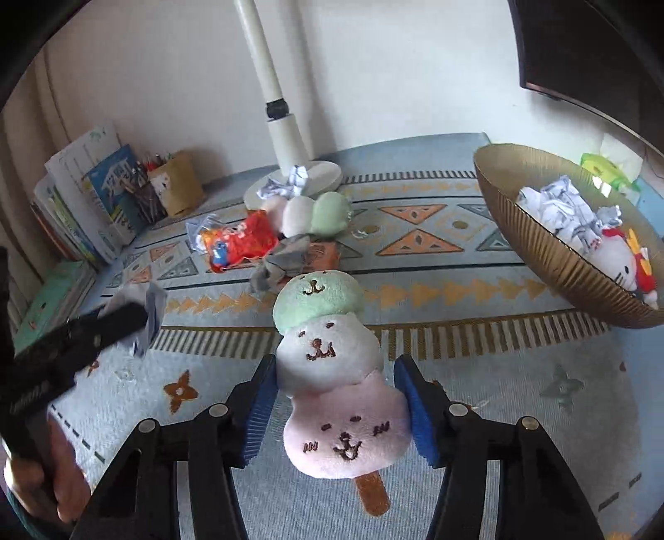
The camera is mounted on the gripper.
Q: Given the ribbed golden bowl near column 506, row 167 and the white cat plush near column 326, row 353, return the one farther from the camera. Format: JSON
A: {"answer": "ribbed golden bowl"}
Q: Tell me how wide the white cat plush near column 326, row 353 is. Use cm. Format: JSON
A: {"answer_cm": 4.7}
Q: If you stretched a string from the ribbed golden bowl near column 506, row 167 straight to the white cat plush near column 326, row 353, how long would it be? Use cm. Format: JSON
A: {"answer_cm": 28.5}
